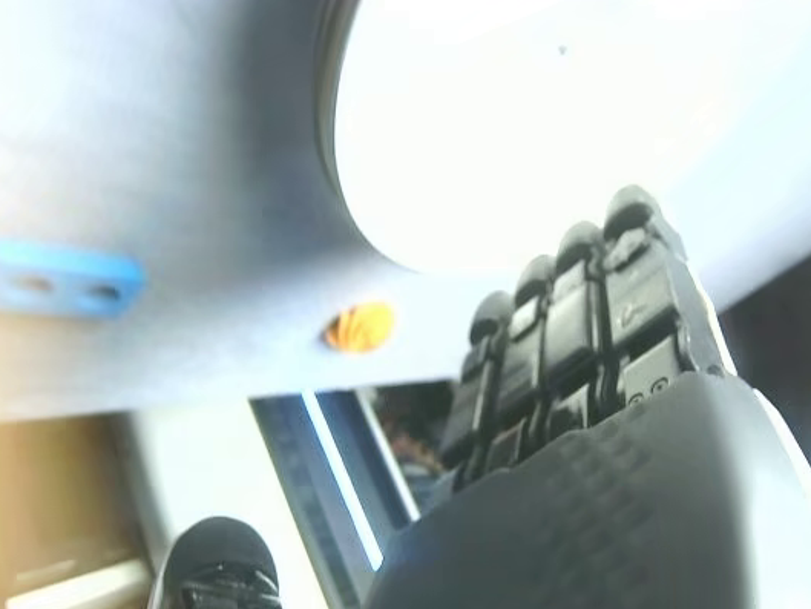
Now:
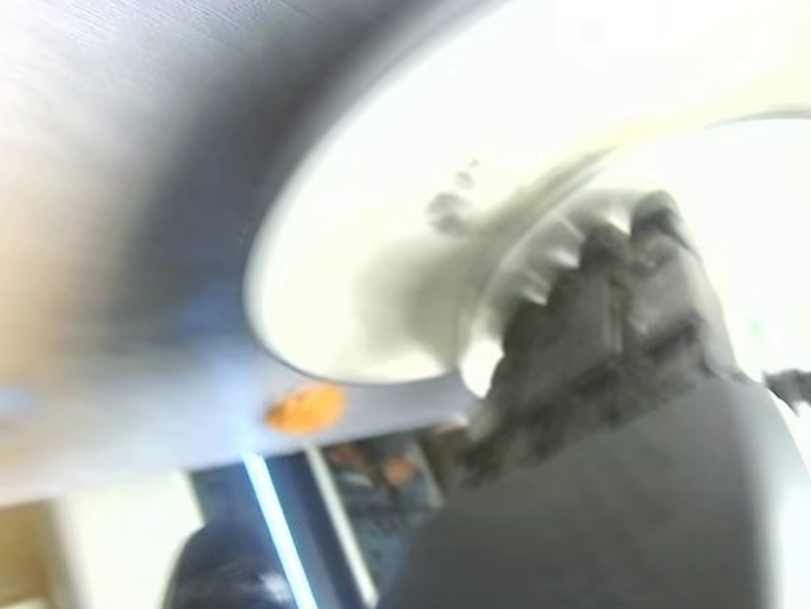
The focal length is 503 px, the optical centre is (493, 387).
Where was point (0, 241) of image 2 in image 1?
[127, 96]
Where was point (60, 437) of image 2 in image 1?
[162, 329]
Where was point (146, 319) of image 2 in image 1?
[229, 196]
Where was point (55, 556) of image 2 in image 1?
[151, 510]
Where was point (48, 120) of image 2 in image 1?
out of view
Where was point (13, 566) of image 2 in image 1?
[114, 530]
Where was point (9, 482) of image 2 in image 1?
[121, 378]
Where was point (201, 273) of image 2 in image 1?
[271, 147]
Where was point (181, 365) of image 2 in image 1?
[257, 256]
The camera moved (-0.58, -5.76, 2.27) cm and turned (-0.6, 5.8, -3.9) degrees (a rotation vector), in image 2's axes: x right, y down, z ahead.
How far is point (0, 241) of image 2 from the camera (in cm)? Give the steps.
Same point in image 1: (127, 96)
Lens distortion: too large to triangulate
Estimated depth ≈ 10.0 cm
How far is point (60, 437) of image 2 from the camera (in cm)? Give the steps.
Same point in image 1: (162, 329)
Lens distortion: small
Corrected for the turn = (162, 329) rotated by (0.6, -5.8, 3.9) degrees = (88, 293)
Parallax in y = 293 - 437 = -144 px
Pixels from centre = 293 - 387 = -94 px
Depth = (focal length · move down - pixels from centre · move ahead) / parallax = (503 · (-5.76) - (-94) · 2.27) / (-144) = (-2897.28 - (-213.38)) / (-144) = -2683.9 / (-144) = 18.6 cm
